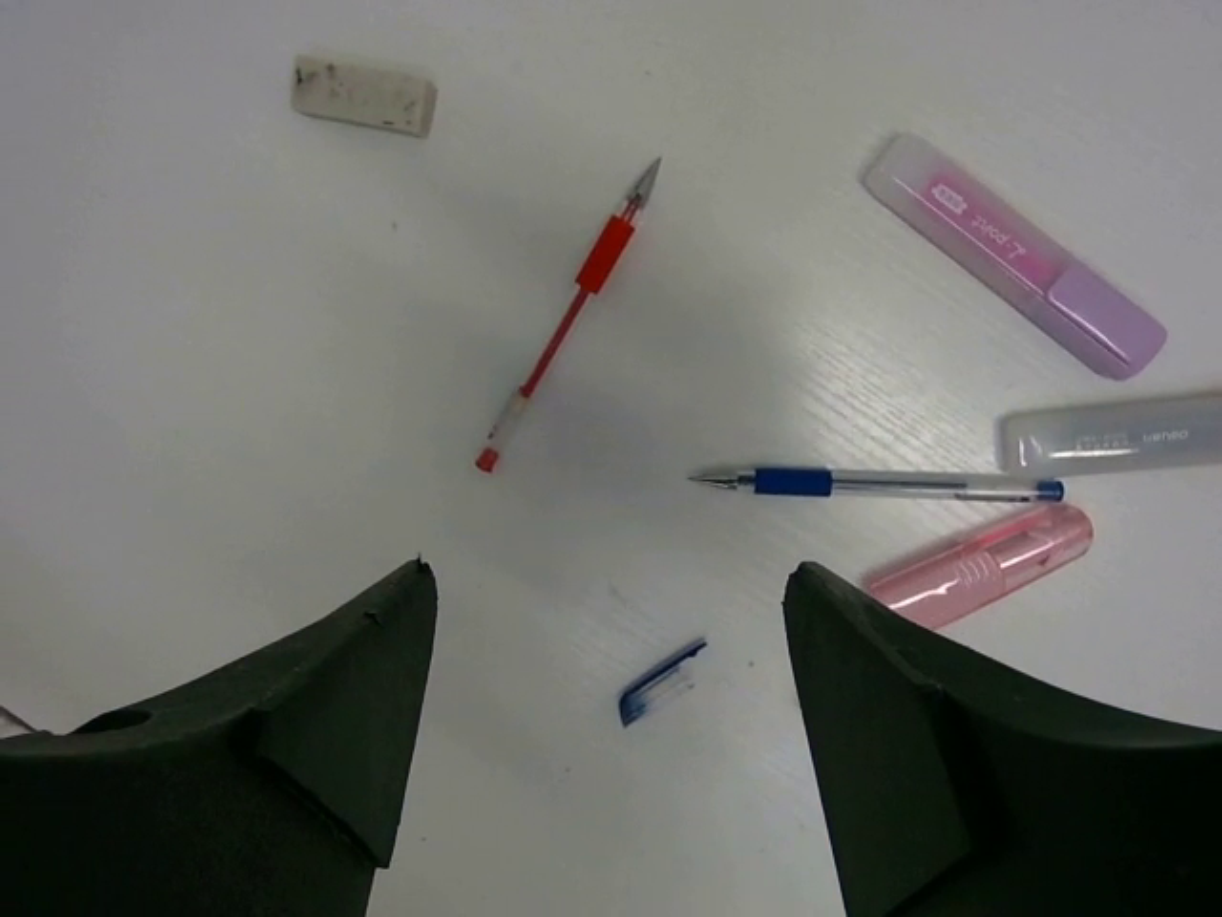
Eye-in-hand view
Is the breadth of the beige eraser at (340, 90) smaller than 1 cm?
No.
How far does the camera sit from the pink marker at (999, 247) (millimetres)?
About 260 mm.
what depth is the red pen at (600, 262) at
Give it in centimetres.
About 28.7 cm.
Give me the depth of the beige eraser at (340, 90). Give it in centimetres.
About 28.8 cm.
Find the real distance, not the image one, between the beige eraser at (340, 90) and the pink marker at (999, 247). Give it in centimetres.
About 25.2 cm.
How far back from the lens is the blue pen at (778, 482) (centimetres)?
About 29.0 cm.
